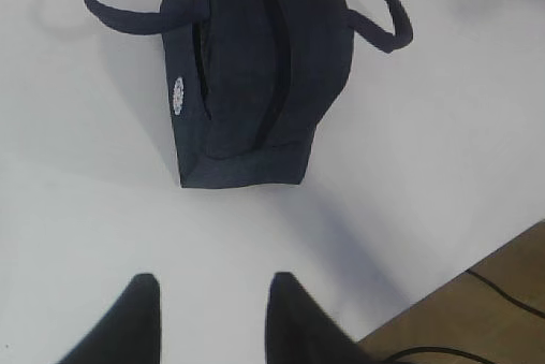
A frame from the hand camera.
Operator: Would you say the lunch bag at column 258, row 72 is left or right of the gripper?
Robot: Right
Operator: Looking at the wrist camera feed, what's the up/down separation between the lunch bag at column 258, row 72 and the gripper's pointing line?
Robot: 0.007 meters up
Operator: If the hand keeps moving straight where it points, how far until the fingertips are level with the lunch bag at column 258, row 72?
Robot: 0.257 meters
